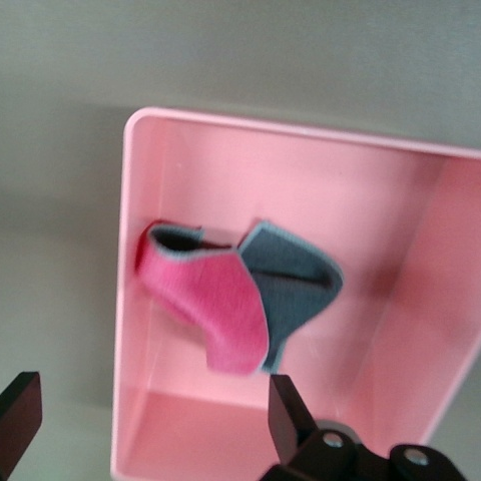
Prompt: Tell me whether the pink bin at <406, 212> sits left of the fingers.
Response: no

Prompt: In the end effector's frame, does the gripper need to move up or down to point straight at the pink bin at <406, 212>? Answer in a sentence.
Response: In the gripper's frame, the vertical direction toward the pink bin at <406, 212> is up.

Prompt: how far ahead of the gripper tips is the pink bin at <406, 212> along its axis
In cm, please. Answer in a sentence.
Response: The gripper's remaining advance to be level with the pink bin at <406, 212> is 16 cm.

